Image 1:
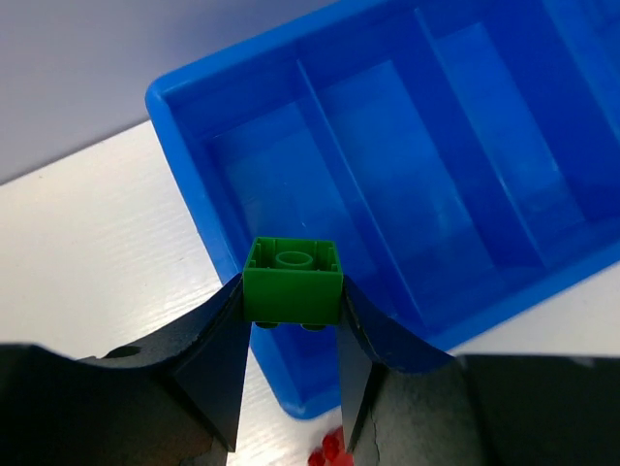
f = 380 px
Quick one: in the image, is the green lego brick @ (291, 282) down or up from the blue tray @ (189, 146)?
Down
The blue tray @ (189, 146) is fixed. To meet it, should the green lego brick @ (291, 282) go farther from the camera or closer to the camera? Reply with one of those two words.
Farther
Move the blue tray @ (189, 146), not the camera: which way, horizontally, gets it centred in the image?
Right
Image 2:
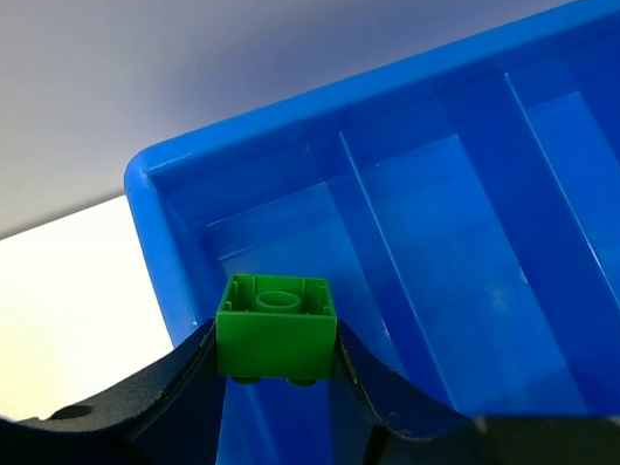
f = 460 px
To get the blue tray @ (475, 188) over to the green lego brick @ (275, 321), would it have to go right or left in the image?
Left
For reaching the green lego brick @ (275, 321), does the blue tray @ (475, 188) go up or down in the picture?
Down
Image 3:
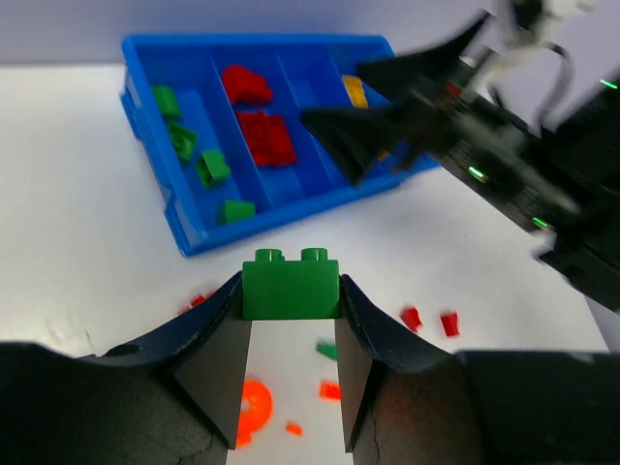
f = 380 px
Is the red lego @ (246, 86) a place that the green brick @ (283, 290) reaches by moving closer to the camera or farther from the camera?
Farther
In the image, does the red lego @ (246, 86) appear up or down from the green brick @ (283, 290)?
Up
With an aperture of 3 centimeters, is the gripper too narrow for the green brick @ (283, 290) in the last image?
No
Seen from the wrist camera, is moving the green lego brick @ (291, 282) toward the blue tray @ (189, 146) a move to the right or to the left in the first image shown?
Left
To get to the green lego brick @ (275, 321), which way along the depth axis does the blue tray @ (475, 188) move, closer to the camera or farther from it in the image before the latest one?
Closer
